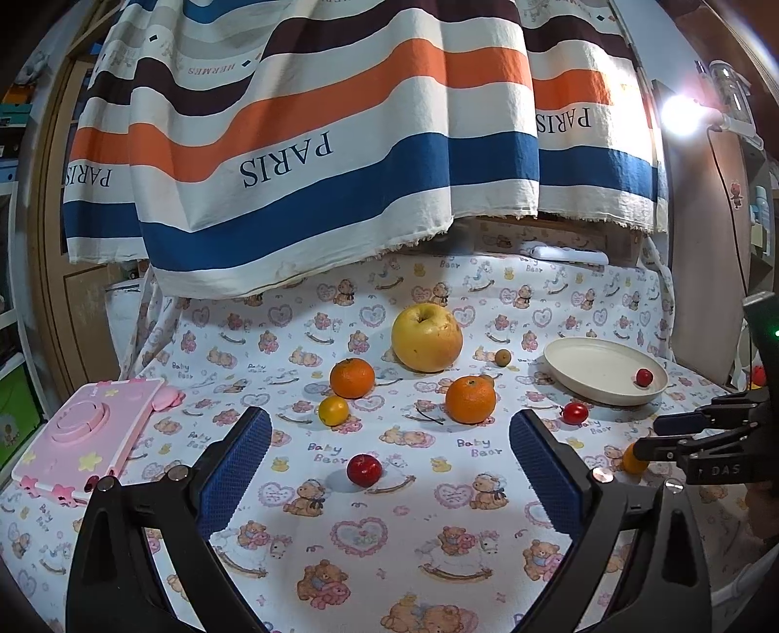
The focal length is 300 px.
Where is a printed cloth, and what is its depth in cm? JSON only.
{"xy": [252, 146], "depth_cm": 29.2}
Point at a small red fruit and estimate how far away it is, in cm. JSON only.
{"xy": [363, 469], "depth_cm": 19.7}
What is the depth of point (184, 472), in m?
0.062
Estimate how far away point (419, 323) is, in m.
0.356
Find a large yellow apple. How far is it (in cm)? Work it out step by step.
Pixel: (426, 332)
Endpoints: (391, 337), (462, 337)
Size in the image = 462 - 391 = 71 px
Actual size ≈ 8.8 cm
Depth = focal length · actual size / size in the image = 300 · 8.8 / 71 = 37.2 cm
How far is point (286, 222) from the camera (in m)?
0.328
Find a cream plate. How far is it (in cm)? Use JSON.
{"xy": [593, 368], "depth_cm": 34.9}
